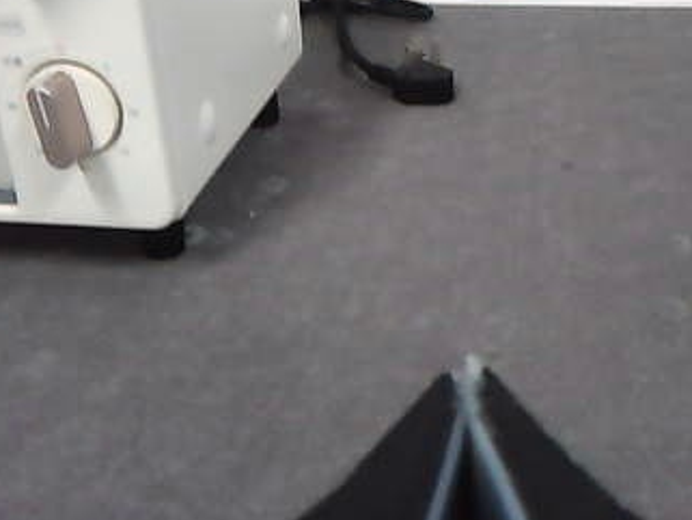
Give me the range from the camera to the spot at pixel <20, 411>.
35.4 centimeters
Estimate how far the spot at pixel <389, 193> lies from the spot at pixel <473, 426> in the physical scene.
37.1 centimeters
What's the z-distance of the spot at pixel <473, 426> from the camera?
11.0 centimeters
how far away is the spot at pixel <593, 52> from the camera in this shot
63.8 centimeters
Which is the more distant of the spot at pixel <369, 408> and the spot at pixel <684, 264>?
The spot at pixel <684, 264>
